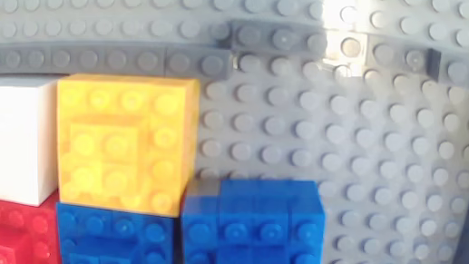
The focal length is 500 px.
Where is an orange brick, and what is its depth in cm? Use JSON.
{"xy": [128, 128], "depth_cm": 10.7}
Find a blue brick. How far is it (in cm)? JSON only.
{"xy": [116, 252], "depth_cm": 11.7}
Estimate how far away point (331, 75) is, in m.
0.12
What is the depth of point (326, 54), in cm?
11.3
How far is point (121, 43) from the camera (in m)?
0.12
